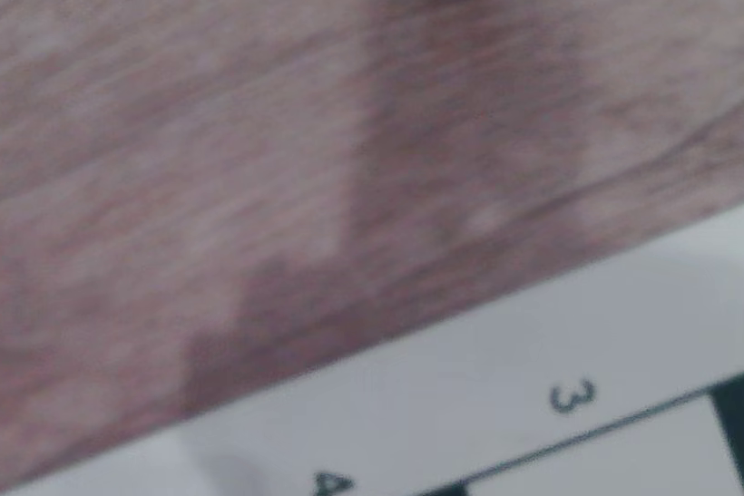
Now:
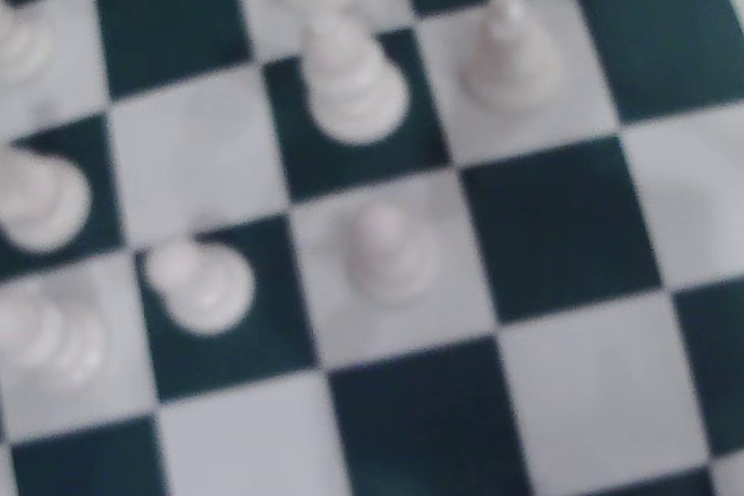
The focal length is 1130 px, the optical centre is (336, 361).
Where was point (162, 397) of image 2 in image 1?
out of view
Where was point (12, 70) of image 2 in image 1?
out of view
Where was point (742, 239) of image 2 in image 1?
out of view
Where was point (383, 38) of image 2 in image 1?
out of view
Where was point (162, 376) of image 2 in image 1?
out of view
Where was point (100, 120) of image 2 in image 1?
out of view
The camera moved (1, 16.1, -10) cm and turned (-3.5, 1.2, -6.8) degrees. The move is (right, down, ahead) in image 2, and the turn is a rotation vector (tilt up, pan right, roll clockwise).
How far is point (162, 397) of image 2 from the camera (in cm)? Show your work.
Match in image 1: out of view, so can't triangulate
Depth by eye ≈ 24.2 cm
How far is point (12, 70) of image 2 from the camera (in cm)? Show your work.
Match in image 1: out of view, so can't triangulate
Depth by eye ≈ 25.8 cm
